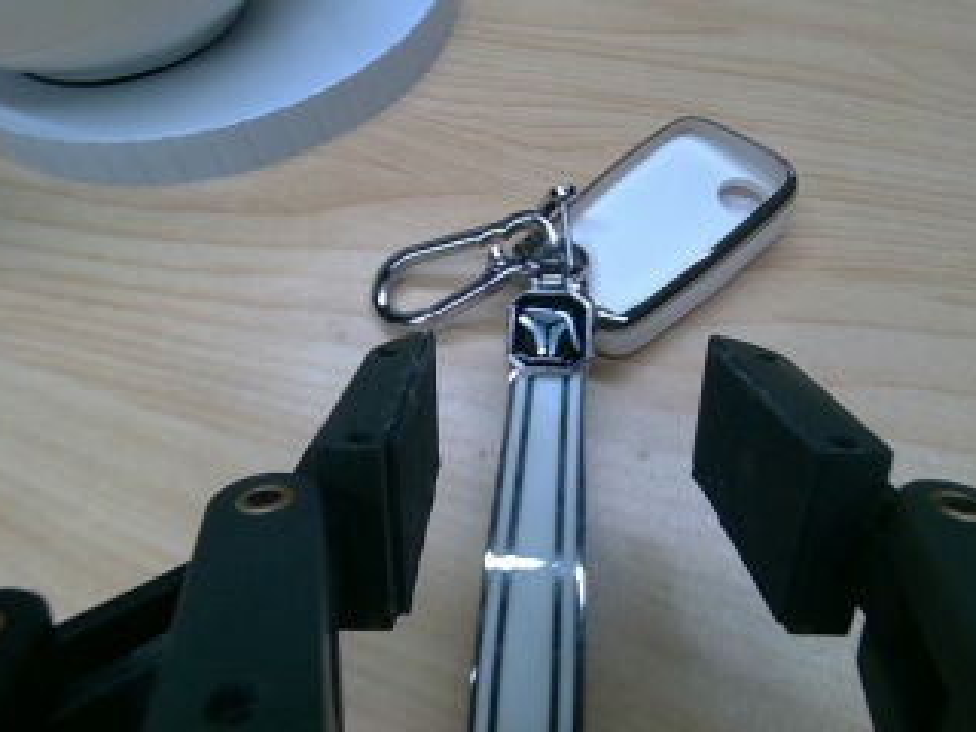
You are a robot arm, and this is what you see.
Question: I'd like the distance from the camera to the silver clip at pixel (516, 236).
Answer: 162mm

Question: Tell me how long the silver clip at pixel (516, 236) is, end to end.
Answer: 46mm

